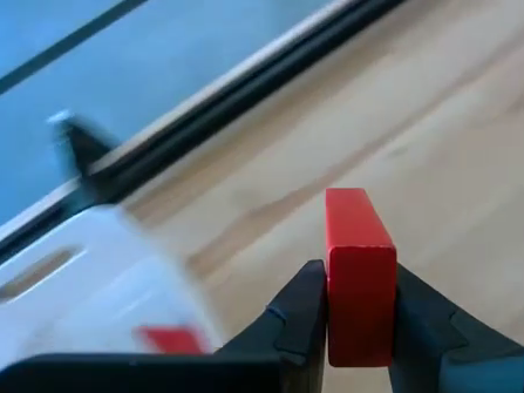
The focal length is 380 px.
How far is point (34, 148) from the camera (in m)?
1.495
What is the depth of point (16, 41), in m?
1.608
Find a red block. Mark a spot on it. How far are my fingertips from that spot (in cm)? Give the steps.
Where the fingertips would meet: at (354, 281), depth ≈ 11.0 cm
Red block: at (361, 253), depth ≈ 7.9 cm
Forward = object depth - fingertip depth = 7.9 - 11.0 = -3.1 cm
Right of the fingertips ≈ -0.1 cm
Down from the fingertips ≈ -1.1 cm
Straight-line distance = sqrt(forward^2 + right^2 + down^2) = sqrt((-3.1)^2 + (-0.1)^2 + (-1.1)^2) = 3.3 cm
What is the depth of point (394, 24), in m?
0.330
